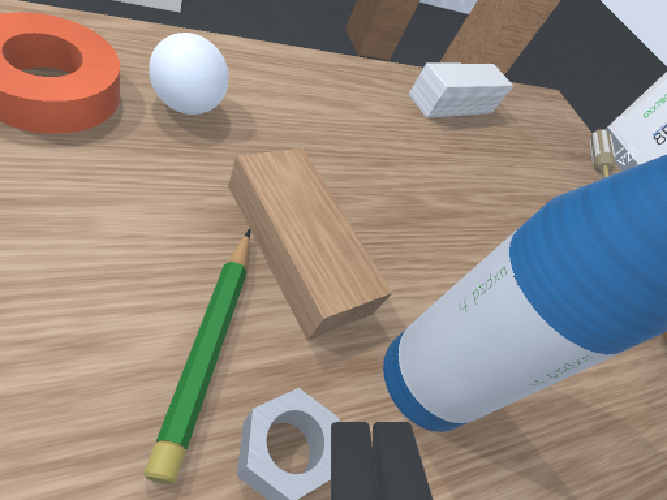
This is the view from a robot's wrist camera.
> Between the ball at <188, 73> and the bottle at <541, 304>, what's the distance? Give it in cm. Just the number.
18.8
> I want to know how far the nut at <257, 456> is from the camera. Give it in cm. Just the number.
14.8
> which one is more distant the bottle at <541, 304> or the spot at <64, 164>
spot at <64, 164>
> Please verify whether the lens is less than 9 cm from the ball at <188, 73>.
no
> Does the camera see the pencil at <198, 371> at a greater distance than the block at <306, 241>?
no
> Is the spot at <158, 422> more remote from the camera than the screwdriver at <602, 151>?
no
